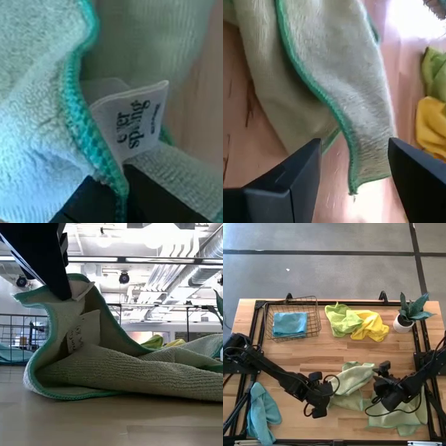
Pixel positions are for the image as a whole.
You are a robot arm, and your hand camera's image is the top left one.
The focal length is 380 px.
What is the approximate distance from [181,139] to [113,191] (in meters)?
0.118

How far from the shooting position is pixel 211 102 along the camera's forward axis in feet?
0.669

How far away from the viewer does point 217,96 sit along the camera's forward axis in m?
0.205

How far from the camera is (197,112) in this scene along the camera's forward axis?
202 mm

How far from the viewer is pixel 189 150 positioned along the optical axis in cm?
19.9

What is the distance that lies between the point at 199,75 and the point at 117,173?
0.125 m

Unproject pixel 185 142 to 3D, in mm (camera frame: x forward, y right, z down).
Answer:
(199, 38, 16)

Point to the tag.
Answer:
[132, 122]

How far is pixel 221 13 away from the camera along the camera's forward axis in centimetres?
21.1

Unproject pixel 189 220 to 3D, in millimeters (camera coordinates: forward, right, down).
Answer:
(72, 14, 20)

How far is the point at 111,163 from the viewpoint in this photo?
0.096 m

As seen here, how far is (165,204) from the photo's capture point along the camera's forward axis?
79 mm

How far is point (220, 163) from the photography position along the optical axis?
20.0cm

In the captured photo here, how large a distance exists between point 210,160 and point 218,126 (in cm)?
1.8

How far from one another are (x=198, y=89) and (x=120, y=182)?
125mm
